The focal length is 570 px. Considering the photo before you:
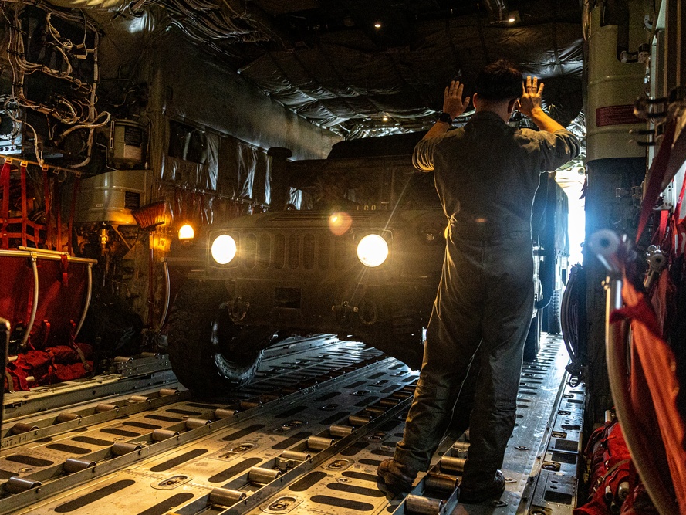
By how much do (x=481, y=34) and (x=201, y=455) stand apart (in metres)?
4.02

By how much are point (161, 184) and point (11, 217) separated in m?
1.75

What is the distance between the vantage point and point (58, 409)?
3.93 meters

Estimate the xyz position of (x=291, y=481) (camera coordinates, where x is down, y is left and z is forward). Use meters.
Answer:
(1.04, 0.24, 2.66)

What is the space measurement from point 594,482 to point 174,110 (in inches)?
224

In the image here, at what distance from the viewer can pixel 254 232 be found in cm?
404

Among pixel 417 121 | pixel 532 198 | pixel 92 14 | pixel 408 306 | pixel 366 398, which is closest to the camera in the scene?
pixel 532 198

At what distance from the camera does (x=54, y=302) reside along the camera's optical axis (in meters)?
5.66

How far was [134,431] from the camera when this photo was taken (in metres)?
3.50

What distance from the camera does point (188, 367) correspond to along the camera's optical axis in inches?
162

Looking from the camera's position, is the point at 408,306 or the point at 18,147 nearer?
the point at 408,306

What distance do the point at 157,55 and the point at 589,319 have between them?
528 centimetres

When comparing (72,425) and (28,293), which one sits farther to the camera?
(28,293)

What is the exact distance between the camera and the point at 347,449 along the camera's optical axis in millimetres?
3211

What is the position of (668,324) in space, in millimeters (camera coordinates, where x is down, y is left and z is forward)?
(207, -1005, 1750)

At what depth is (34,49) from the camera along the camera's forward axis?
18.7ft

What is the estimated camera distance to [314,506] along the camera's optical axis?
2424 millimetres

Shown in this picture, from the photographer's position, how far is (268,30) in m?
5.53

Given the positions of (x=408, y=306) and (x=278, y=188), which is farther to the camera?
(x=278, y=188)

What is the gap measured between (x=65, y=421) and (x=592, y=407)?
10.4 feet

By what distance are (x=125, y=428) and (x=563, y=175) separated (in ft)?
28.7

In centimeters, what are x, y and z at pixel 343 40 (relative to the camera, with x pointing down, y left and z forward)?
(-209, 0, 550)

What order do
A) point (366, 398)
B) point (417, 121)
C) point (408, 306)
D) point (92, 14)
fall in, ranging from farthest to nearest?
point (417, 121) → point (92, 14) → point (366, 398) → point (408, 306)
